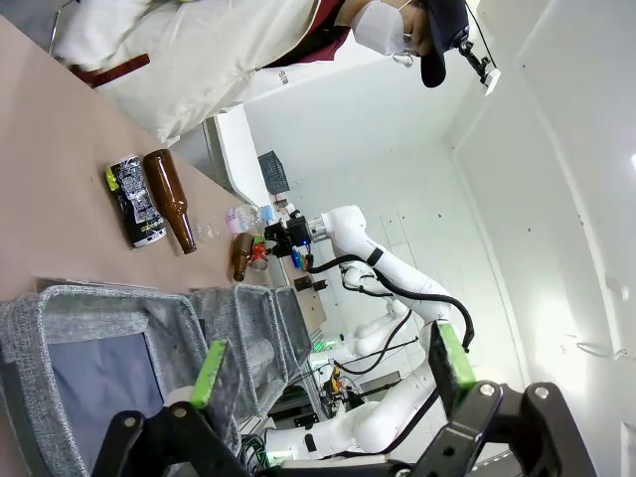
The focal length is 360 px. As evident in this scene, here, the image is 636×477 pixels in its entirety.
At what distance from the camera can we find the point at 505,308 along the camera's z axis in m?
3.705

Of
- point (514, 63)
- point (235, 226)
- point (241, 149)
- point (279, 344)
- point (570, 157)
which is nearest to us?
point (279, 344)

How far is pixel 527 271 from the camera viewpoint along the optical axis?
3191 millimetres

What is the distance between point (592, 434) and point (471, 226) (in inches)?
106.30

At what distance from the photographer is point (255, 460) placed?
878mm

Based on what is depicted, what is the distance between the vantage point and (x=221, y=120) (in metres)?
1.371

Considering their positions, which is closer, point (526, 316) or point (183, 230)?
point (183, 230)

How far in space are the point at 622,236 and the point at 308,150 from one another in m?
3.143

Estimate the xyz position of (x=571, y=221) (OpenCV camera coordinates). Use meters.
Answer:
(1.990, -0.179, 2.341)

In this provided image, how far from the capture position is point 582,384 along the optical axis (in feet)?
7.940

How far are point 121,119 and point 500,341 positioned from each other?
13.631 ft

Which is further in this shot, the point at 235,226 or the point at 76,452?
the point at 235,226

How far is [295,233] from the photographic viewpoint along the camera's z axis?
3.564 feet

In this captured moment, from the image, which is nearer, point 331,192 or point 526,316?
point 526,316

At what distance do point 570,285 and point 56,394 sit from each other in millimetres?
3272

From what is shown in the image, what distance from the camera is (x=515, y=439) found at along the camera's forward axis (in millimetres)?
89

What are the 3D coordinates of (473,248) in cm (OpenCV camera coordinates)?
(180.2, 5.8, 393.1)

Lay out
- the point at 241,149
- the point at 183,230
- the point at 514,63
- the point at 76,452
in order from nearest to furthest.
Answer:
the point at 76,452 < the point at 183,230 < the point at 241,149 < the point at 514,63

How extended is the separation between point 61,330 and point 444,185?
431.2cm

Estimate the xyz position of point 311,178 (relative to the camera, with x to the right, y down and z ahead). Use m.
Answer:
(-0.082, -0.799, 4.349)

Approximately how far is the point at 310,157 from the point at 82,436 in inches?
154.68

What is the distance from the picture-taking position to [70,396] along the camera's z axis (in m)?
0.268

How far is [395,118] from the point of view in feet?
11.981
